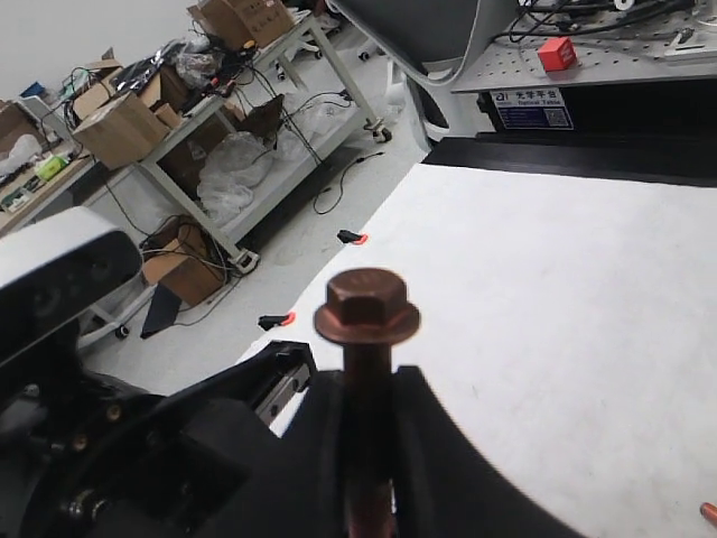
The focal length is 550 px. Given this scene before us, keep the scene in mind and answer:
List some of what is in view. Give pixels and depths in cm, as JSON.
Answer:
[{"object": "copper bolt", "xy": [366, 325], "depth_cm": 9.8}]

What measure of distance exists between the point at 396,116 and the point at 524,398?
7.848 feet

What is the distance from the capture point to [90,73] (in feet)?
8.99

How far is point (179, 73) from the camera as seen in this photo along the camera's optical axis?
7.512 feet

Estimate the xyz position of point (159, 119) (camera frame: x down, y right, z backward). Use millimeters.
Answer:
(-502, -821, -2212)

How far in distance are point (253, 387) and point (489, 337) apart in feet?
1.25

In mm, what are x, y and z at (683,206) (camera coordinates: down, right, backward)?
(-38, 319, -555)

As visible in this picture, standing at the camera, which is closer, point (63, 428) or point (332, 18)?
point (63, 428)

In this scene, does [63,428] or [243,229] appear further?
[243,229]

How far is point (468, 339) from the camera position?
1.881 feet

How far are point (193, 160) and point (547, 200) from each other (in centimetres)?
232.7

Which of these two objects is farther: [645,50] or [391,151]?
[391,151]

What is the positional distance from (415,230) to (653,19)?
38.7cm

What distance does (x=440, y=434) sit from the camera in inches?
3.49

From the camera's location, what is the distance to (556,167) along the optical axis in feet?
2.33

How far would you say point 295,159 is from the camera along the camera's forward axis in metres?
2.57

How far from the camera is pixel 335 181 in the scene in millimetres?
2616

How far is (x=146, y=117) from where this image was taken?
7.044ft
